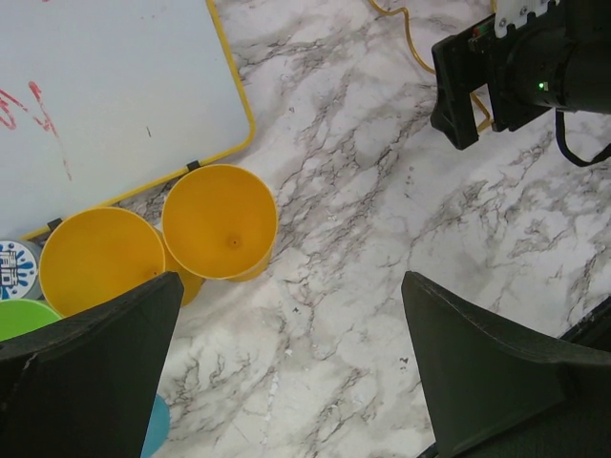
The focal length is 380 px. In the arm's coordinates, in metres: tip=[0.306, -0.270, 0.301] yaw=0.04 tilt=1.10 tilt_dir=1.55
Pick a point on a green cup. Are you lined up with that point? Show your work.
Green cup: at (22, 315)
Spot straight below the gripper: (273, 304)
Gap right in the picture ≈ -0.176 m
Gap up in the picture ≈ -0.012 m
Picture right, in the arm's axes = (cos(yaw), sin(yaw)) = (cos(0.04), sin(0.04)) = (0.999, 0.040)
Picture up, in the arm's axes = (-sin(yaw), cos(yaw)) = (-0.040, 0.999)
Move = gap right * picture right + gap up * picture up = -0.176 * (0.999, 0.040) + (-0.012) * (-0.040, 0.999) = (-0.175, -0.019) m
New position = tip + move = (0.306, -0.270) + (-0.175, -0.019) = (0.131, -0.289) m
Distance to move = sqrt((-0.175)^2 + (-0.019)^2) = 0.176 m
Lined up (within 0.02 m)? 0.176 >= 0.02, so no
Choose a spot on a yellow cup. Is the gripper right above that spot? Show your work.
Yellow cup: at (220, 218)
Spot straight below the gripper: (273, 304)
Gap right in the picture ≈ -0.052 m
Gap up in the picture ≈ 0.075 m
Picture right, in the arm's axes = (cos(yaw), sin(yaw)) = (cos(0.04), sin(0.04)) = (0.999, 0.040)
Picture up, in the arm's axes = (-sin(yaw), cos(yaw)) = (-0.040, 0.999)
Move = gap right * picture right + gap up * picture up = -0.052 * (0.999, 0.040) + 0.075 * (-0.040, 0.999) = (-0.055, 0.073) m
New position = tip + move = (0.306, -0.270) + (-0.055, 0.073) = (0.251, -0.197) m
Distance to move = sqrt((-0.055)^2 + 0.073^2) = 0.091 m
Lined up (within 0.02 m)? 0.091 >= 0.02, so no
